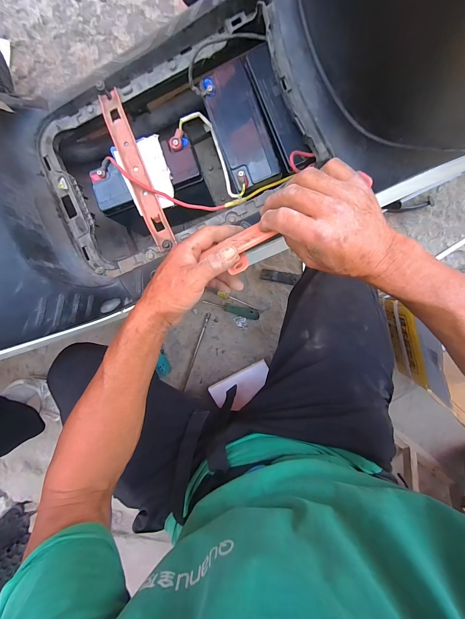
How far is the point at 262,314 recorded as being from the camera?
29.82 inches

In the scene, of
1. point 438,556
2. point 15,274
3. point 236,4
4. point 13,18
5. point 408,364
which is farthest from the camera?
point 13,18

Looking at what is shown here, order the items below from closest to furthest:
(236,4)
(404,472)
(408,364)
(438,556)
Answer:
1. (438,556)
2. (236,4)
3. (408,364)
4. (404,472)

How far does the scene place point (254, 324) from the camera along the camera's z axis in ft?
2.459

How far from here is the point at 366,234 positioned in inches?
10.04

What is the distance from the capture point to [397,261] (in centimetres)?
26.1

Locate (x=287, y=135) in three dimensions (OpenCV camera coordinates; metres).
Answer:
(0.080, -0.255, 0.387)

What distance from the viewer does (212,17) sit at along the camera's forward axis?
0.376m

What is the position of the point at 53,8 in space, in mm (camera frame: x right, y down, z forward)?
(-503, -849, 743)

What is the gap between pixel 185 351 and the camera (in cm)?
78.3

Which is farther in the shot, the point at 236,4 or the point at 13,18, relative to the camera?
the point at 13,18

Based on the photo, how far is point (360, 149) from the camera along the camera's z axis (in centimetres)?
34.2

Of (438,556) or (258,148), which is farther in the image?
(258,148)

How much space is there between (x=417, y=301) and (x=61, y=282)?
44.8 cm

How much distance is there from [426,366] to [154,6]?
112.0 centimetres

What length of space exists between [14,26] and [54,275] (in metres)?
0.929

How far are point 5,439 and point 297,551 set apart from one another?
619 millimetres

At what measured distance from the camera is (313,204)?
0.825 ft

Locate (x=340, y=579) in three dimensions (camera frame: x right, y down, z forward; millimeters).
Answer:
(79, 198, 193)

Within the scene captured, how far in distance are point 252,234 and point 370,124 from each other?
0.627 feet

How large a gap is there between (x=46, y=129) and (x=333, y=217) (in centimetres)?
49.5

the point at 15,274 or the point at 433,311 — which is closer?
the point at 433,311

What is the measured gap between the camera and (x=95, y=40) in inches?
29.02
